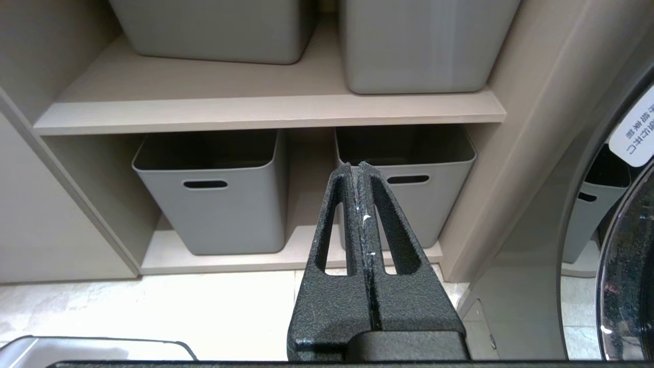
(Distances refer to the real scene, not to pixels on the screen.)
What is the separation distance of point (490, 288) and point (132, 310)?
756 mm

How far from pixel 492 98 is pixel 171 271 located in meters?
0.774

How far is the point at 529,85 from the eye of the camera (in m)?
0.456

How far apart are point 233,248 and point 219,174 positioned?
254 mm

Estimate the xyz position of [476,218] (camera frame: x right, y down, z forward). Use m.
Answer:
(0.290, 0.065, 0.633)

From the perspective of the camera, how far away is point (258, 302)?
2.473 feet

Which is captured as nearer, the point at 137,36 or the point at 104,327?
the point at 137,36

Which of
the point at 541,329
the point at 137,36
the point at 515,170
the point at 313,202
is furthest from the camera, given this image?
the point at 313,202

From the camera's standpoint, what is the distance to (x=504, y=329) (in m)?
0.528

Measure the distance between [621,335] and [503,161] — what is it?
28.2 cm

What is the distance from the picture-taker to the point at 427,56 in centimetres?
48.8

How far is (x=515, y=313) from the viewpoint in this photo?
0.498m

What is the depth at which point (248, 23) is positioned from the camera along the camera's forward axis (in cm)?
55.6

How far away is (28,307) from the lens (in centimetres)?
74.0

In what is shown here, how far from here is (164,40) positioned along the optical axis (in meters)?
0.597

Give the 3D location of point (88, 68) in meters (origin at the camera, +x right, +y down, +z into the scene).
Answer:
(-0.441, -0.216, 0.604)

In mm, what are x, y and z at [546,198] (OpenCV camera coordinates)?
(304, 19, 447)

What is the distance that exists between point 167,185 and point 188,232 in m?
0.155

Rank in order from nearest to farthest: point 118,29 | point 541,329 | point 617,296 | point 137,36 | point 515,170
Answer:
point 617,296 < point 541,329 < point 515,170 < point 137,36 < point 118,29

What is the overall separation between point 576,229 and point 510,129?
19.1 cm

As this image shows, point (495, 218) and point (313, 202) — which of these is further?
point (313, 202)

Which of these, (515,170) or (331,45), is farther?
(331,45)

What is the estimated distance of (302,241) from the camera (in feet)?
2.725
